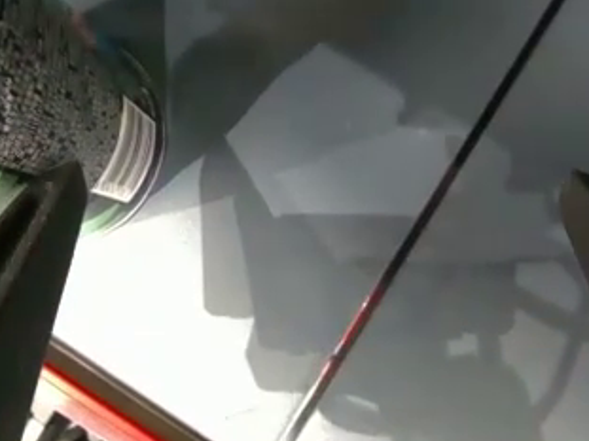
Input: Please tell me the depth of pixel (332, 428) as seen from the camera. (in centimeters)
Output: 19.7
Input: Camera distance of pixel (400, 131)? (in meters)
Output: 0.206
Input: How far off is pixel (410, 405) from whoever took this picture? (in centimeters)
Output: 19.6
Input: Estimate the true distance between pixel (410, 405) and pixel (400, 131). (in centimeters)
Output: 8.8
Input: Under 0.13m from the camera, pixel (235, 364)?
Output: Nope.
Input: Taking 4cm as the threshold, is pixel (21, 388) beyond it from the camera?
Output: Yep.
